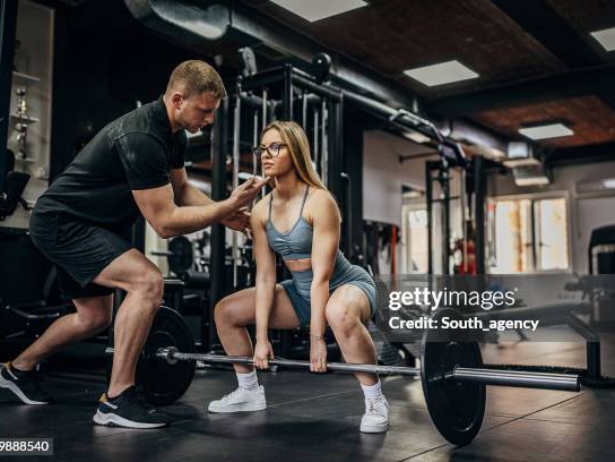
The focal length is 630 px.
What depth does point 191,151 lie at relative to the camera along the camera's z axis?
6452 millimetres

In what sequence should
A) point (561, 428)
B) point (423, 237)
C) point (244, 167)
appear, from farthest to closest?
point (423, 237)
point (244, 167)
point (561, 428)

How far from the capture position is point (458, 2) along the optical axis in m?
5.75

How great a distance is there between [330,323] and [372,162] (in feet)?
25.9

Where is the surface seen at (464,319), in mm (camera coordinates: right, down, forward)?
(501, 284, 1996)

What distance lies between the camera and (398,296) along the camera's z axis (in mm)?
6281

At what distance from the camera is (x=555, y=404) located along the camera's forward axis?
2680 millimetres

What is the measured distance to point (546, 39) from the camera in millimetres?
6536

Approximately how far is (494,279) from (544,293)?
3673 millimetres

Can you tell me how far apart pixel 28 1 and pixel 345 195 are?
3.21 metres

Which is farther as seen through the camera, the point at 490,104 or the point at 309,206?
the point at 490,104

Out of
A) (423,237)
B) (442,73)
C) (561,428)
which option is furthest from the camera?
(423,237)

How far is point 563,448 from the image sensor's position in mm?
1888

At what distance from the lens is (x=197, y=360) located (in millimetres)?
2381

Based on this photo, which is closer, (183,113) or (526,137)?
(183,113)

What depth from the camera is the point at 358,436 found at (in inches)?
81.2

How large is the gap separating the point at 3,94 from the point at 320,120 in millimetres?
2204

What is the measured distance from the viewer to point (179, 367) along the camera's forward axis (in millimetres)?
2720

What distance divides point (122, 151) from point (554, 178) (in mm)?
11311

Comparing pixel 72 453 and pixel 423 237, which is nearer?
pixel 72 453

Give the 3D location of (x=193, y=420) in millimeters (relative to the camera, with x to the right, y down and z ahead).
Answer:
(-424, 706, 2338)

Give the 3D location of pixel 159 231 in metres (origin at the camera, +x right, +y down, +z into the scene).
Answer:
(-0.52, 0.00, 2.21)

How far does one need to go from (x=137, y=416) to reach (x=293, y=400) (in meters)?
0.85
